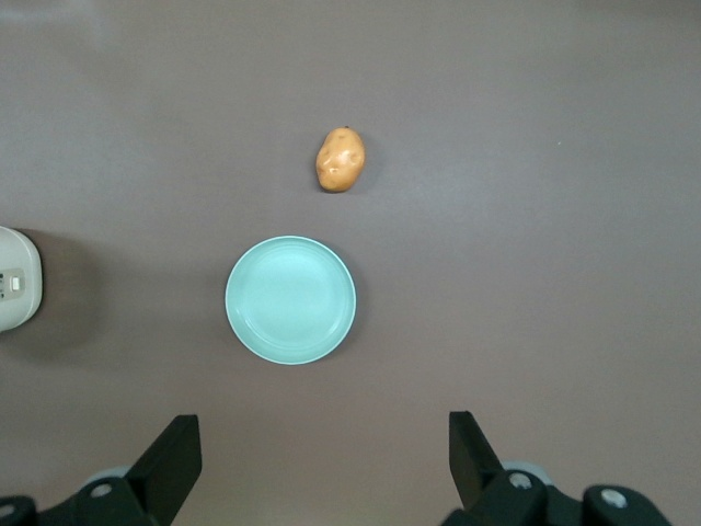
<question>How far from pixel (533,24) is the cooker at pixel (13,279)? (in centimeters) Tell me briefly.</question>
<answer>The segment joining the cooker at pixel (13,279) and pixel (533,24) has a length of 84.2 centimeters.</answer>
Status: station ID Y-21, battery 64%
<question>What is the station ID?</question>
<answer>The station ID is Y-21.</answer>
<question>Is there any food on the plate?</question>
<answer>No, the plate is empty.</answer>
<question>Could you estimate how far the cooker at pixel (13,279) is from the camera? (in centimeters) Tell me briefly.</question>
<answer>The estimated depth of the cooker at pixel (13,279) from the camera is 59.1 centimeters.</answer>
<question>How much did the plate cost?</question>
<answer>Can't tell from the photo.</answer>
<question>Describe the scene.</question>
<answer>A turquoise plate and a brown potato-like object sit on a plain grey surface. Part of a white appliance shows at the left edge. Two black gripper fingers reach in from the bottom.</answer>
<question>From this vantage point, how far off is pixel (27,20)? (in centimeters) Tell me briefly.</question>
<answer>Looking through the camera, pixel (27,20) is about 62.5 centimeters away.</answer>
